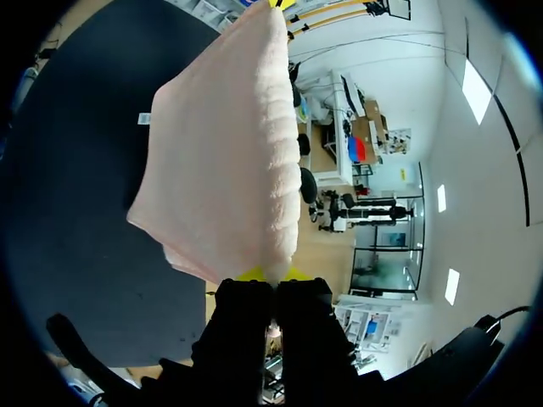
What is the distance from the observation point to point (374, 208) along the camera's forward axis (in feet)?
7.841

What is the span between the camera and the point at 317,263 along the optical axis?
252.9 cm

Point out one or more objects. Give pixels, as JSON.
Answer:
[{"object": "towel", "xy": [225, 161]}]

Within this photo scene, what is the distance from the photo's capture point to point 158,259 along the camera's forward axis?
0.343m

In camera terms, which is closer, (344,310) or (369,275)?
(344,310)

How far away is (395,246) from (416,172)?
6.202 ft

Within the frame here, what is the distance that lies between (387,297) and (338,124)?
3810 millimetres

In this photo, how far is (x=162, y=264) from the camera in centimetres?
35.0

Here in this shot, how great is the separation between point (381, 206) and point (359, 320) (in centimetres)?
219.0

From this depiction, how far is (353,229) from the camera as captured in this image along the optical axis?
404.7 centimetres

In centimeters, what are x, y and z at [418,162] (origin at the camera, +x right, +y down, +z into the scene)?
(356.1, -97.0, 332.0)

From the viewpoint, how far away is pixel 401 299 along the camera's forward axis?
259.6cm

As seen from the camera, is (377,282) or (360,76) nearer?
(360,76)

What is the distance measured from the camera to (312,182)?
1289mm

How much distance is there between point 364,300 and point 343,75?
3896 mm

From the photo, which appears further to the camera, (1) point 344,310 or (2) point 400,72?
(1) point 344,310

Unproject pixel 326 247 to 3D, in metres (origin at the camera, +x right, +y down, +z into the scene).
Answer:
(0.823, 0.745, 2.765)

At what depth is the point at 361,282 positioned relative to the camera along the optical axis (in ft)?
12.178
